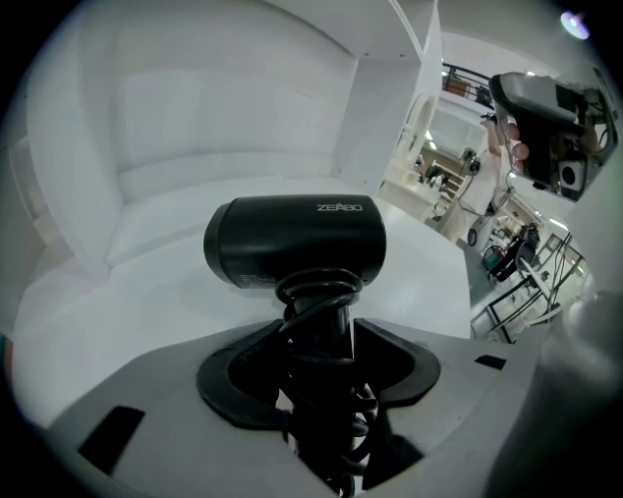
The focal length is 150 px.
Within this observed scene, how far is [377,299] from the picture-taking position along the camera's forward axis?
17.6cm

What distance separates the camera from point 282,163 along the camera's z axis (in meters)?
0.439

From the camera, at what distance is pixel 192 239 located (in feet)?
0.605

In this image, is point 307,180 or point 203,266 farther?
point 307,180

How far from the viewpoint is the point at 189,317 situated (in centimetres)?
11.3

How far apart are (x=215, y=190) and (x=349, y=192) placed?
399 mm

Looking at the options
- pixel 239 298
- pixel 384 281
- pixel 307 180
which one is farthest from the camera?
pixel 307 180

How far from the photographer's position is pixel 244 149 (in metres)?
0.341

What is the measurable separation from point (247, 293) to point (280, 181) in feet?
1.215

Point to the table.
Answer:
[127,293]

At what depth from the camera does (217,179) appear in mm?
332

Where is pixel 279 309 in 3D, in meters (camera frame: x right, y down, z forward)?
(-0.033, 0.063, 0.146)

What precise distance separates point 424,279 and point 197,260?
34.6 centimetres

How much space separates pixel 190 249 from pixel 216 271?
0.116 m

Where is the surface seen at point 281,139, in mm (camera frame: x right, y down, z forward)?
(-93, -336, 393)

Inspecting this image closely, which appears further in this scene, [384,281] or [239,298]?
[384,281]

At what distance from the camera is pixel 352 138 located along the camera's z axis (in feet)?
1.553

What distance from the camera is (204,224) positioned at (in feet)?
0.690
